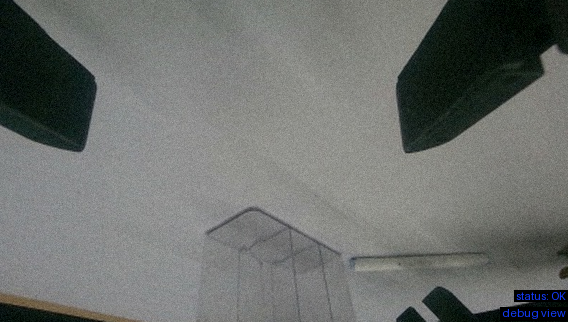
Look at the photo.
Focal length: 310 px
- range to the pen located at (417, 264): 30.9 centimeters
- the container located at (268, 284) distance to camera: 21.1 centimeters
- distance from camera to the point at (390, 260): 30.8 centimeters
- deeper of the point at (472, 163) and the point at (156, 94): the point at (472, 163)
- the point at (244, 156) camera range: 19.0 centimeters
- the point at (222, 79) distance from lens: 14.9 centimeters
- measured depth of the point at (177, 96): 15.5 centimeters
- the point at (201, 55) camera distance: 14.0 centimeters
